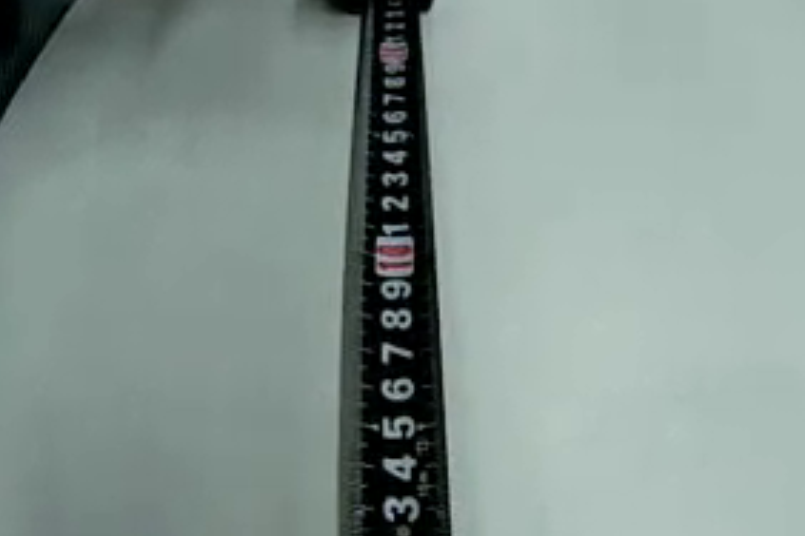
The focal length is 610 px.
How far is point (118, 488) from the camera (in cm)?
15.0
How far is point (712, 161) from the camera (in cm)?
20.8
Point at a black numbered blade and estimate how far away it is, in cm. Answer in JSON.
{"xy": [398, 520], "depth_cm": 13.5}
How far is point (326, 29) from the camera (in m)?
0.248
